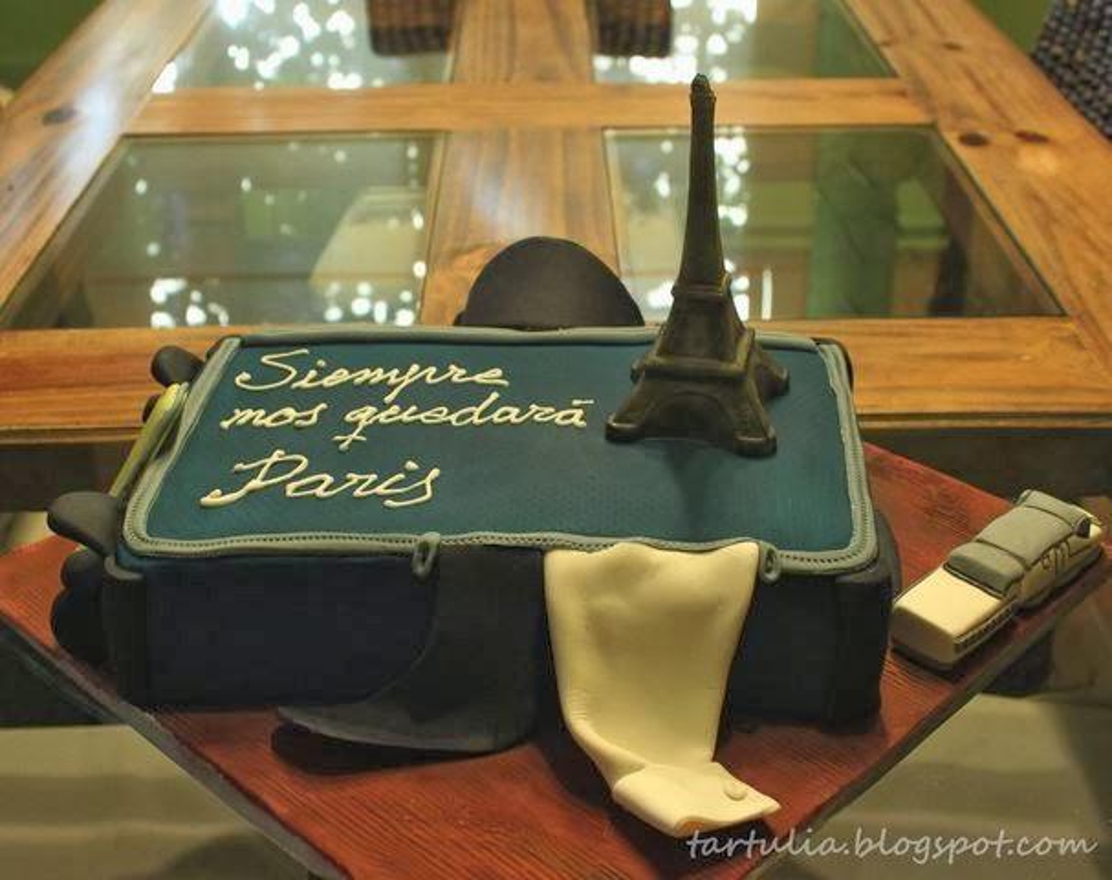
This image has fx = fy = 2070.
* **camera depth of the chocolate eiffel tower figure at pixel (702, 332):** 94.3 centimeters
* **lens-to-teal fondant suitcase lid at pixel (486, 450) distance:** 92.8 centimeters
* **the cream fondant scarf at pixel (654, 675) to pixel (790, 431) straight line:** 14.5 centimeters
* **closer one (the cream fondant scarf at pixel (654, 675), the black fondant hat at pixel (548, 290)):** The cream fondant scarf
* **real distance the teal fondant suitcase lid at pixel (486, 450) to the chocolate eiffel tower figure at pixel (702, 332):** 11.3 centimeters
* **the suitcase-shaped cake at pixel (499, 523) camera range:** 88.1 centimeters
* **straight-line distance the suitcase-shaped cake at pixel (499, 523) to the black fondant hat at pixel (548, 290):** 26.2 centimeters
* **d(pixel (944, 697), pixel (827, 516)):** 10.1 centimeters
